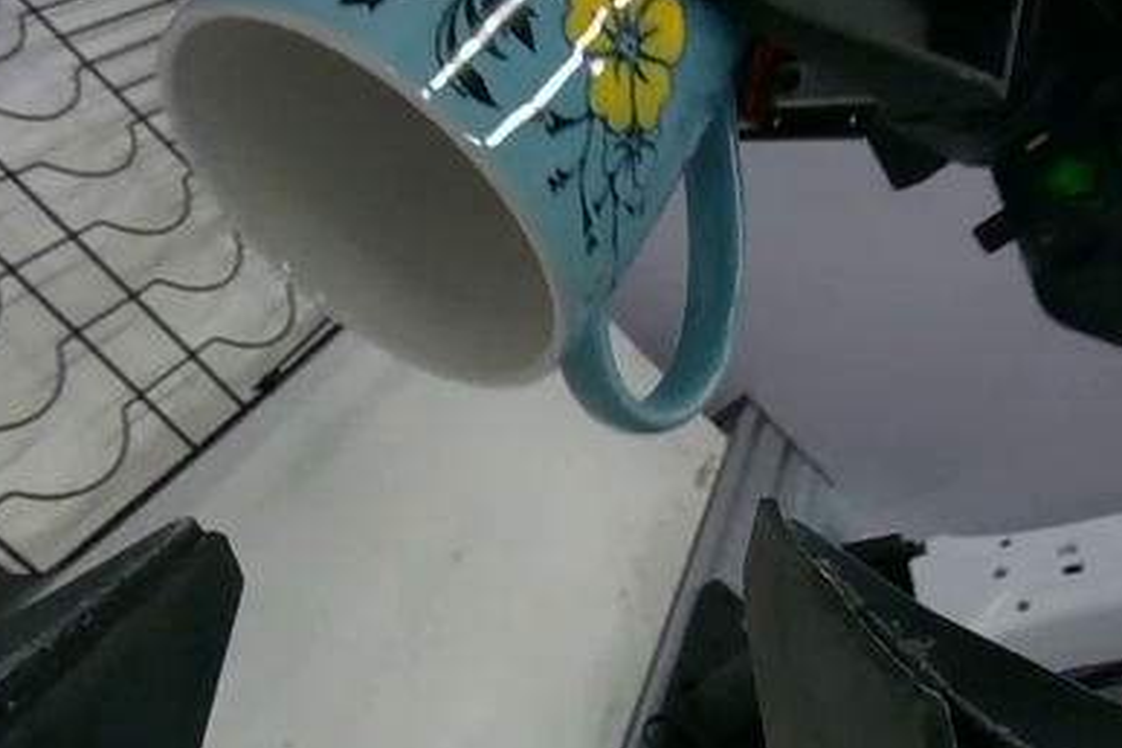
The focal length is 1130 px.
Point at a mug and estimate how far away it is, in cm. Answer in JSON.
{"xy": [445, 94], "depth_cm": 15.2}
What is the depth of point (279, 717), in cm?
45.1
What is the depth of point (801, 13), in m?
0.186
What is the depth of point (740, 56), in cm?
19.7
